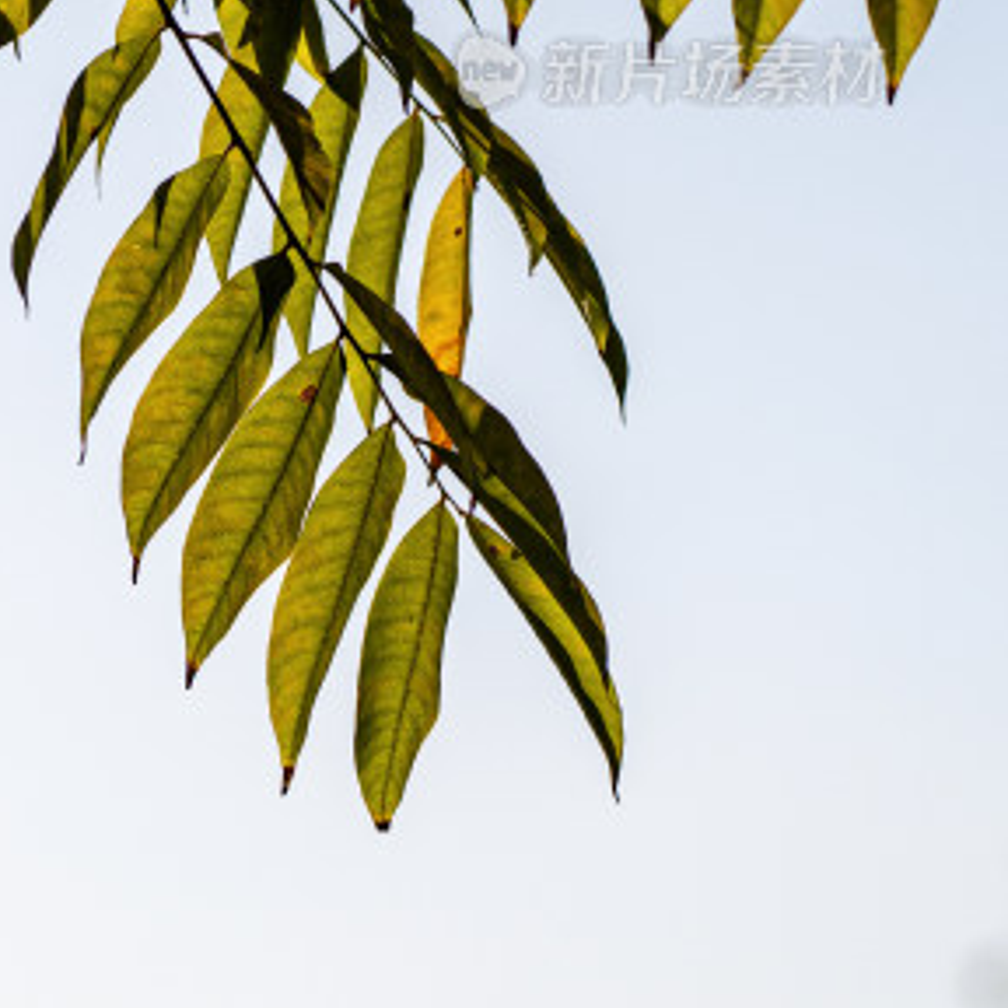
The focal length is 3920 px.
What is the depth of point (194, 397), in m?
0.830
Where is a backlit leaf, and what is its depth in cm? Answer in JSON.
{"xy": [330, 582], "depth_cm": 81.8}
